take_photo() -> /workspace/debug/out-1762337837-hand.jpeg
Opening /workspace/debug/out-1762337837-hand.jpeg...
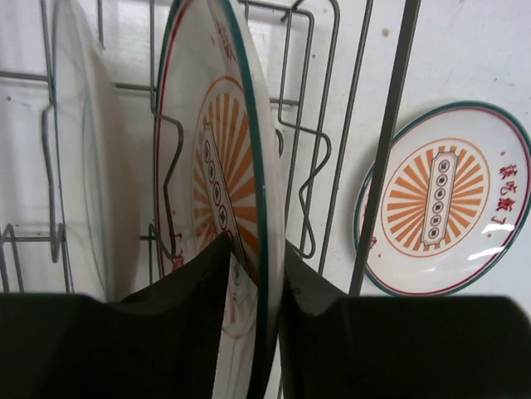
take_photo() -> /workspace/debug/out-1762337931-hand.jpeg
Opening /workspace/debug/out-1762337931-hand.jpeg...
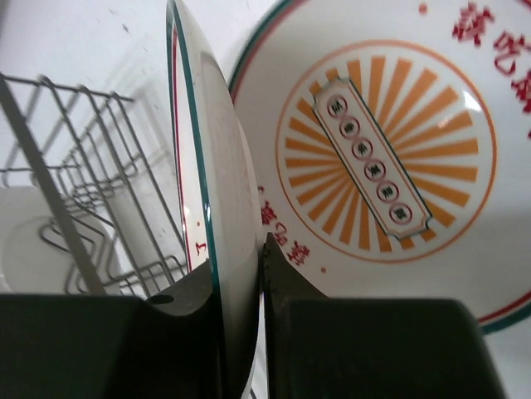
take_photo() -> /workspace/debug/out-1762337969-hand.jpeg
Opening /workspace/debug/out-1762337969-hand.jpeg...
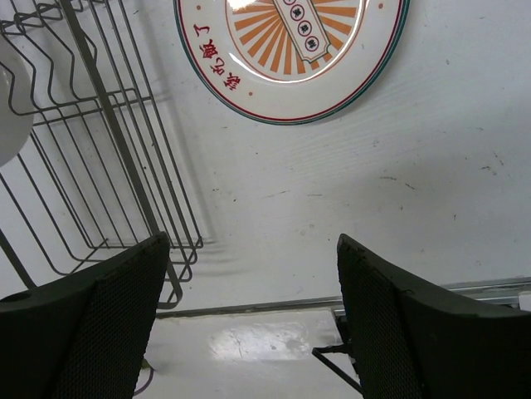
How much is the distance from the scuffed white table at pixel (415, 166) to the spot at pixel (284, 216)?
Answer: Roughly 15.3 cm
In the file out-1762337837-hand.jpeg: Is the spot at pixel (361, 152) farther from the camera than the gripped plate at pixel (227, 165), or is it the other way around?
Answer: The spot at pixel (361, 152)
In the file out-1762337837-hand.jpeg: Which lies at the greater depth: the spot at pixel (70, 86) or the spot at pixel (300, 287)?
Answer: The spot at pixel (70, 86)
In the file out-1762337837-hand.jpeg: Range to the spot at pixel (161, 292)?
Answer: Roughly 8.0 cm
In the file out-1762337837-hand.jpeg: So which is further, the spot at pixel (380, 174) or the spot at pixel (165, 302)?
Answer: The spot at pixel (380, 174)
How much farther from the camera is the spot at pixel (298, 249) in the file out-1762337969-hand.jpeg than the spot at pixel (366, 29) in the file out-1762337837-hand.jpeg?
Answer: 15.3 cm
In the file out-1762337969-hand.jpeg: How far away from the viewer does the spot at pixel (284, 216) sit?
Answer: Roughly 39.0 cm
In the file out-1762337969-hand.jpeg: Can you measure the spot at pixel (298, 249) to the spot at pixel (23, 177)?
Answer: Roughly 45.3 cm
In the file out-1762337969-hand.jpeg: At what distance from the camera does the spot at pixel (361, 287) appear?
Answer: Roughly 11.0 cm
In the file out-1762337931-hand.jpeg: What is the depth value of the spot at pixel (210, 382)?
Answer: Roughly 7.0 cm
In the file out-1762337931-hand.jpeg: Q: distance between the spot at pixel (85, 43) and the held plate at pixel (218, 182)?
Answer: Roughly 34.7 cm
